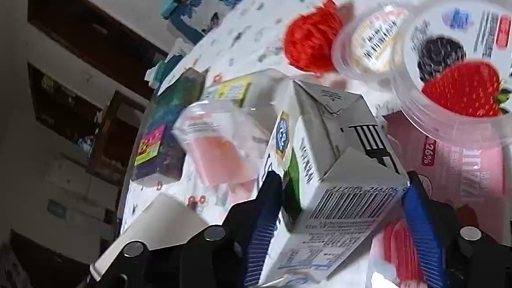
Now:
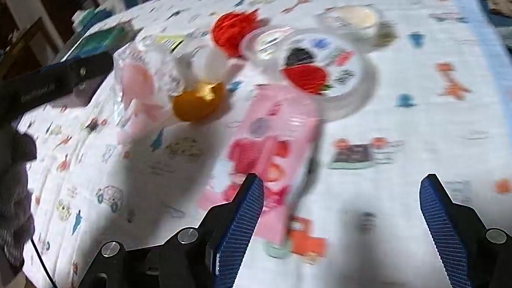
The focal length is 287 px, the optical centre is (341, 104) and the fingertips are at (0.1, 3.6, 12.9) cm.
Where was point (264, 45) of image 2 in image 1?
[365, 45]
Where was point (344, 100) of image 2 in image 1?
out of view
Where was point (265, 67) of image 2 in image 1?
[382, 81]
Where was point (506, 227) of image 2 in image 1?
out of view
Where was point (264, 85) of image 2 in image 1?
[394, 113]
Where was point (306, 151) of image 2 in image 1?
[505, 209]
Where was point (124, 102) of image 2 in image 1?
[210, 184]
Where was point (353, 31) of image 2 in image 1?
out of view
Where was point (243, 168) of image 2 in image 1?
[414, 265]
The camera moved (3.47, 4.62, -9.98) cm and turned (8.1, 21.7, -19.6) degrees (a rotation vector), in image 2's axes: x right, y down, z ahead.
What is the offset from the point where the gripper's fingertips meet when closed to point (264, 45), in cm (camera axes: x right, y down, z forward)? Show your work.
Same point in image 1: (365, 45)
Lens distortion: too large to triangulate
Depth by eye: about 29.7 cm
Right of the camera: about -8.3 cm
Down from the camera: about -6.4 cm
Offset = (right, down, depth) - fingertips = (-8.3, -6.4, 29.7) - (0.1, 3.6, 12.9) = (-8.4, -10.0, 16.8) cm
Between the fingers? no
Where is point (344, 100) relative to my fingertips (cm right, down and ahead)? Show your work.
Same point in image 1: out of view, so can't triangulate
Depth by eye: about 24.2 cm
Right of the camera = (x - centre x) * depth / focal length = (344 - 341) * 24.2 / 287 = 0.3 cm
Down from the camera = (y - centre y) * depth / focal length = (100 - 104) * 24.2 / 287 = -0.3 cm
Offset = (right, down, depth) - fingertips = (0.3, -0.3, 24.2) - (0.1, 3.6, 12.9) = (0.2, -3.9, 11.3) cm
Between the fingers? no
